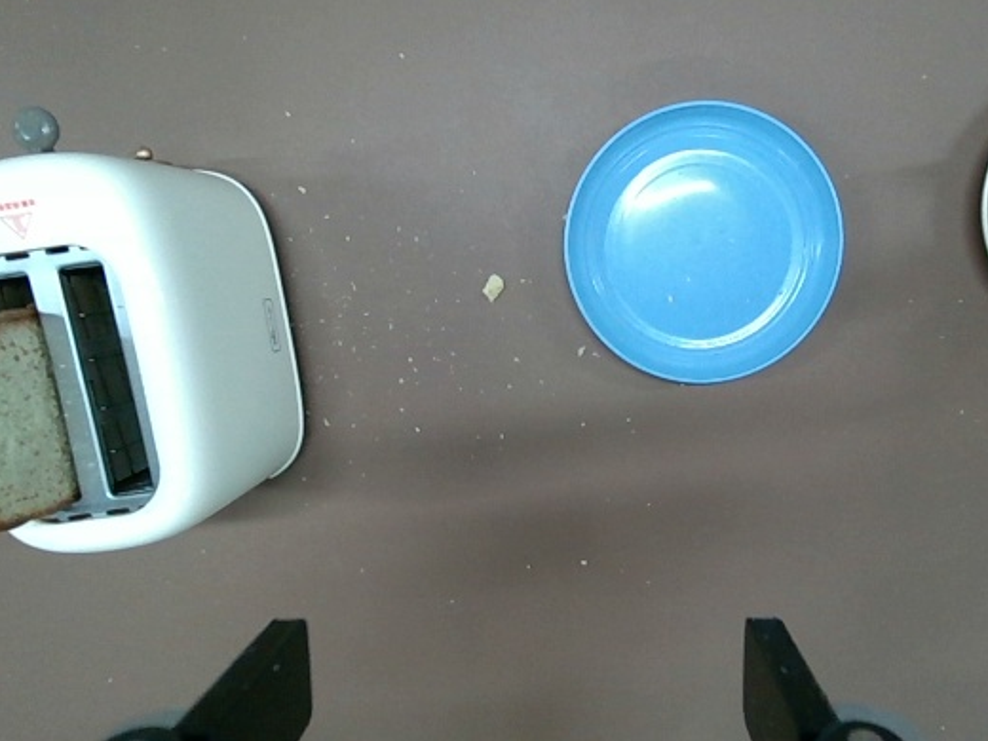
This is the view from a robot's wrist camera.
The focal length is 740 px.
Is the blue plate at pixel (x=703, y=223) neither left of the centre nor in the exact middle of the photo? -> yes
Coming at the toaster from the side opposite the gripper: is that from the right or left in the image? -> left
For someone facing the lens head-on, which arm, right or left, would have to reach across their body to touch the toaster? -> left
